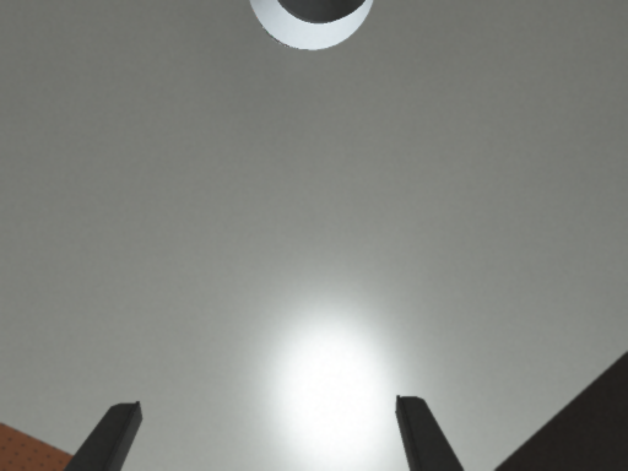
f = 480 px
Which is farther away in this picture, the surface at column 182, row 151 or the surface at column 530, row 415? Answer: The surface at column 530, row 415 sits farther back.
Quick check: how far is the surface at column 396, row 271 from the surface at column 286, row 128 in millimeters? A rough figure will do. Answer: 115 millimeters
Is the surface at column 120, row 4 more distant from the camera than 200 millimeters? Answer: yes
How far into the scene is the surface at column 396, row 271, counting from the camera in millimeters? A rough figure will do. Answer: Close to 308 millimeters.
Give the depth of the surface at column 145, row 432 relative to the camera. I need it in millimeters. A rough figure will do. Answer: 338 millimeters, roughly.
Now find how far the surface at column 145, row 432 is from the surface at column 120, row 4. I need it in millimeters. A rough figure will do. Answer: About 274 millimeters.
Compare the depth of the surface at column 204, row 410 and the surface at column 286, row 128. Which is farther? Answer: The surface at column 204, row 410 is more distant.
